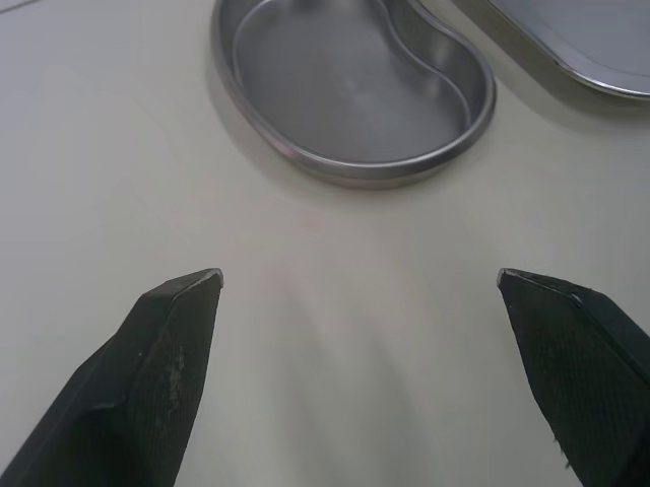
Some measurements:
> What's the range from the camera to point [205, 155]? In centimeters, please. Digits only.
19.7
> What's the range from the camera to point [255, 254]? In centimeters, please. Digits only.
17.3
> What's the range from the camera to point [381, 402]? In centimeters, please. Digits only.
14.6
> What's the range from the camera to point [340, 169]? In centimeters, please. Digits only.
16.8
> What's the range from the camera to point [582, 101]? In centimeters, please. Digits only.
20.0
